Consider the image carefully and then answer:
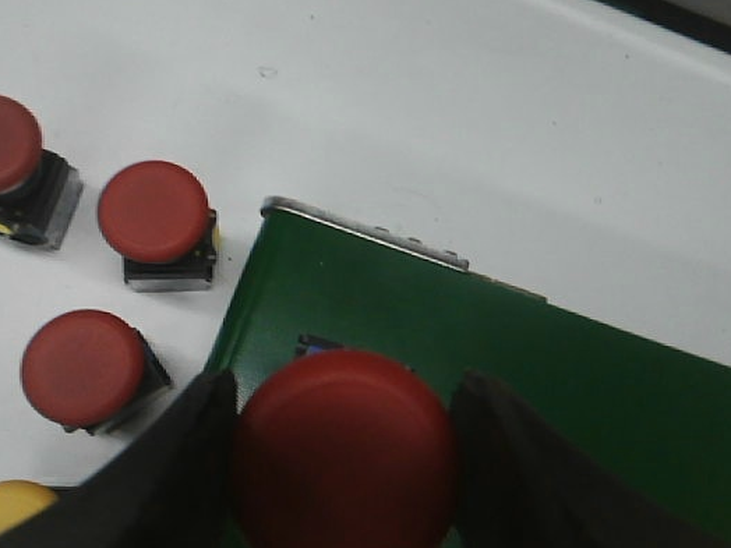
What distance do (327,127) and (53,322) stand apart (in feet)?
0.547

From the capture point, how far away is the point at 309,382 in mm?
115

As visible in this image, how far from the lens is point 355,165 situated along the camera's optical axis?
335 mm

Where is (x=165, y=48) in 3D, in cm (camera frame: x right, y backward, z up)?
(-9.9, -33.5, 11.1)

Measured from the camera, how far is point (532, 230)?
1.123 ft

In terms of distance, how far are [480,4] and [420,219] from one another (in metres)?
0.130

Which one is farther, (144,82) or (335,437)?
(144,82)

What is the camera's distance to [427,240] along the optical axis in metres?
0.331

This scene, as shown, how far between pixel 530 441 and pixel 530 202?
10.35 inches

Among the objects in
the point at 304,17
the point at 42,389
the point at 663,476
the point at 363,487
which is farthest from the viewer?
the point at 304,17

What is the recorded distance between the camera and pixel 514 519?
0.310 feet

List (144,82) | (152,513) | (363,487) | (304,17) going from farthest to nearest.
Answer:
(304,17)
(144,82)
(363,487)
(152,513)

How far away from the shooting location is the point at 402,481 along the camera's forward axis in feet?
0.372

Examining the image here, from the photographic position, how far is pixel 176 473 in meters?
0.089

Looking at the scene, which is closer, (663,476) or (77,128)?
(663,476)

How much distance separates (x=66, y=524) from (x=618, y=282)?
0.314 meters

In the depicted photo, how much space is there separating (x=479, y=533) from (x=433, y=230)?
0.761 ft

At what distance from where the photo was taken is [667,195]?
36.1 centimetres

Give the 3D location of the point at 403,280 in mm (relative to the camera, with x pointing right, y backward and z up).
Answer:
(14, -252, -3)

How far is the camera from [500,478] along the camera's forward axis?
10.1cm

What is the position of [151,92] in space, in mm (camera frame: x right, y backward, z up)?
(-103, -328, 88)

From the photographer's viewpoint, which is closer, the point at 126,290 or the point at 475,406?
the point at 475,406

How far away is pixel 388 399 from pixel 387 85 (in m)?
0.263
